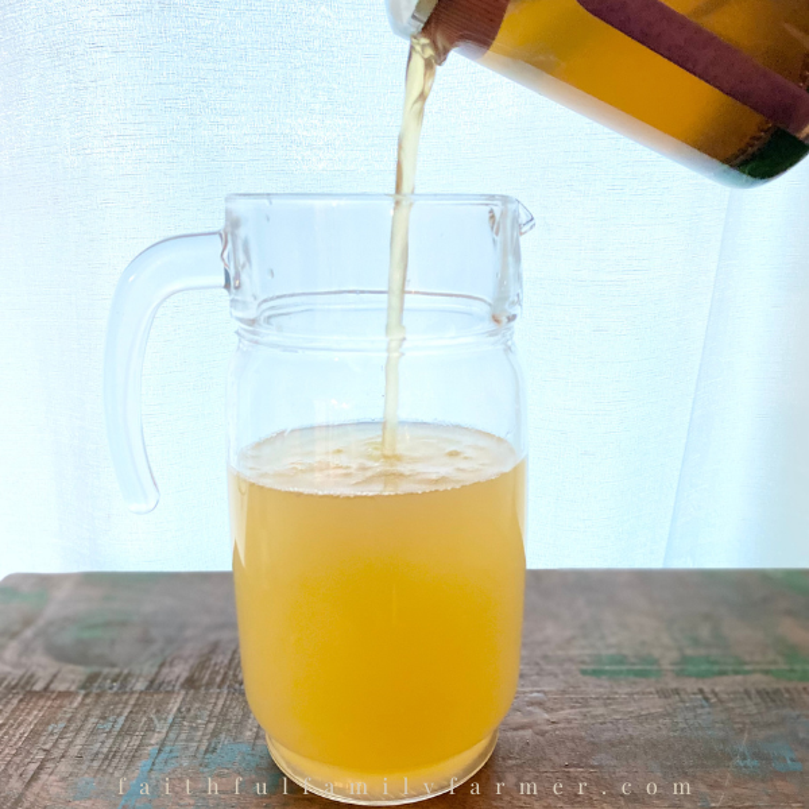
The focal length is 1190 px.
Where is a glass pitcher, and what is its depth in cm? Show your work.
Position in the image: (343, 508)
Edge pixels: (321, 196), (407, 800)
Size in the image = sqrt((407 - 321)**2 + (800 - 196)**2) = 610 px
Actual size ~ 22.5 cm
Distance from the camera = focal length * actual size / size in the image = 1190 * 22.5 / 610 = 43.9 cm
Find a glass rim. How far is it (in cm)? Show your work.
Position in the image: (379, 197)
Edge pixels: (225, 197), (519, 202)
Size in the image = sqrt((519 - 225)**2 + (202 - 197)**2) = 294 px
Actual size ~ 10.2 cm
Distance from the camera = focal length * actual size / size in the image = 1190 * 10.2 / 294 = 41.3 cm
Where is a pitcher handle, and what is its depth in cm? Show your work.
Position in the image: (131, 348)
Edge pixels: (128, 504), (174, 237)
Size in the image = sqrt((174 - 128)**2 + (504 - 237)**2) = 271 px
Actual size ~ 10.6 cm
Distance from the camera = focal length * actual size / size in the image = 1190 * 10.6 / 271 = 46.5 cm
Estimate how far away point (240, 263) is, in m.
0.44
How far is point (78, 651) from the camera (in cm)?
56.6
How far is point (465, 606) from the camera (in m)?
0.44
